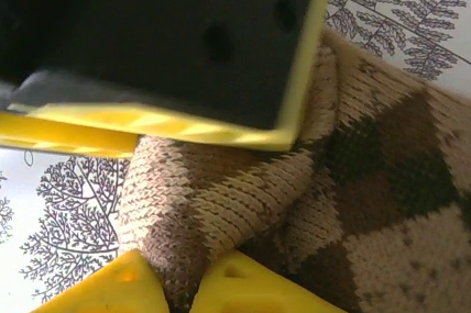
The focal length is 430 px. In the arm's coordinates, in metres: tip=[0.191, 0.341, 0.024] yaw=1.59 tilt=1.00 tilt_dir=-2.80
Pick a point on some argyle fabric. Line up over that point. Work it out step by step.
Argyle fabric: at (389, 212)
Going straight down, the gripper lands at: (179, 279)
Offset right in the picture ≈ 0.044 m
Offset up in the picture ≈ 0.011 m
Picture right, in the arm's axes = (cos(yaw), sin(yaw)) = (cos(1.59), sin(1.59)) = (-0.019, 1.000)
Picture up, in the arm's axes = (-sin(yaw), cos(yaw)) = (-1.000, -0.019)
Move = offset right × picture right + offset up × picture up = 0.044 × (-0.019, 1.000) + 0.011 × (-1.000, -0.019) = (-0.012, 0.044) m
Target = tip + move = (0.191, 0.341) + (-0.012, 0.044) = (0.179, 0.385) m
Distance to move = √((-0.012)² + 0.044²) = 0.046 m
Lined up before the move (within 0.02 m)? 0.046 ≥ 0.02, so no
